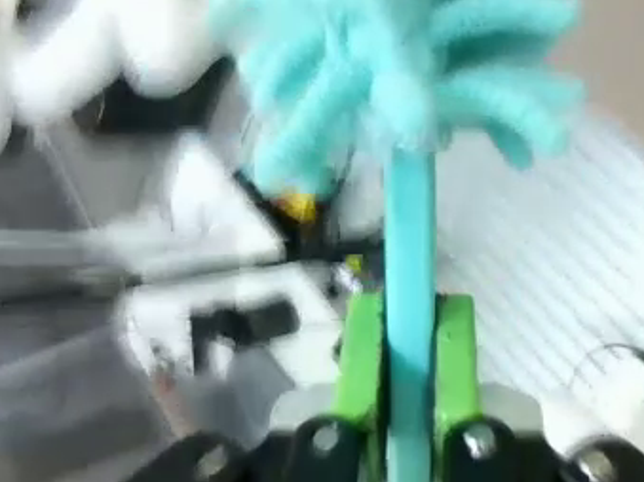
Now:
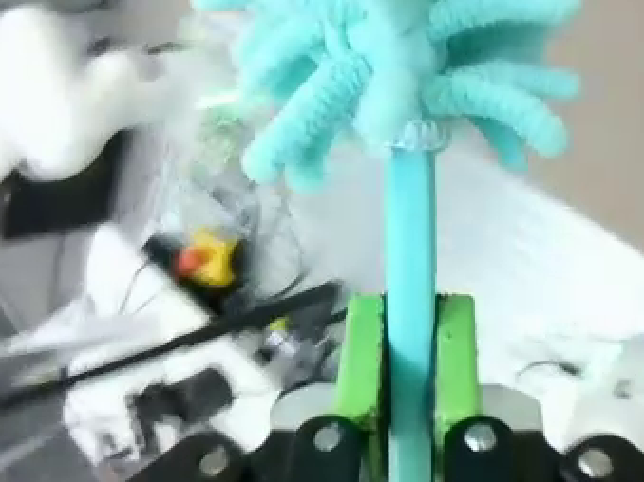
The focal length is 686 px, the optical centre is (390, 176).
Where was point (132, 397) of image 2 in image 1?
[189, 311]
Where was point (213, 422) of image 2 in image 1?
[272, 349]
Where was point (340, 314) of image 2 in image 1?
hidden
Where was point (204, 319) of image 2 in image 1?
[278, 243]
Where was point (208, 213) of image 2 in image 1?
hidden
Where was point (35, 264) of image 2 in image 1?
[114, 169]
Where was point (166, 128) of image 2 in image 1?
hidden
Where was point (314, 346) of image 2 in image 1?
hidden
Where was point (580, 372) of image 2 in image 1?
out of view
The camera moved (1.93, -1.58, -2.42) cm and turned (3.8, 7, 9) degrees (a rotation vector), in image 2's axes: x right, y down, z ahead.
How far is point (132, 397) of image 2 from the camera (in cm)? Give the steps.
Same point in image 1: (189, 311)
Lens distortion: too large to triangulate
Depth: about 120.1 cm
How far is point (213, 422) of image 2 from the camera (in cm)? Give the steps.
Same point in image 1: (272, 349)
Lens distortion: too large to triangulate
Depth: about 109.3 cm
